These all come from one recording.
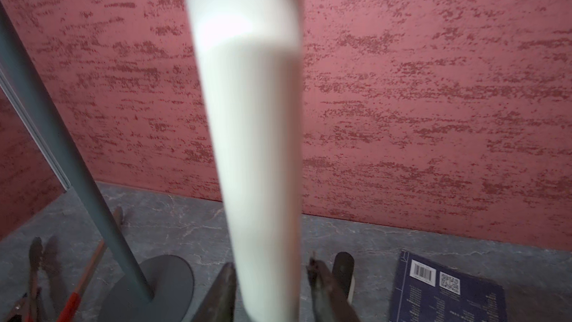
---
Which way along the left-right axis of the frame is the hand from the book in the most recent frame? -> left
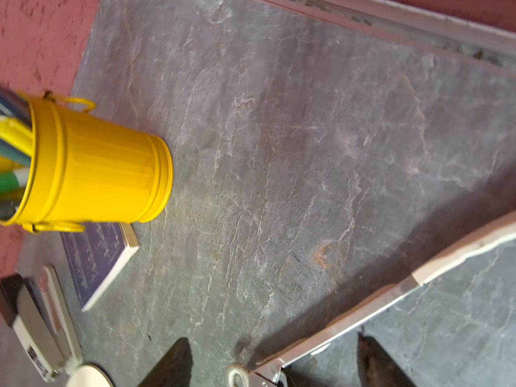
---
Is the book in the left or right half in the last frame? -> left
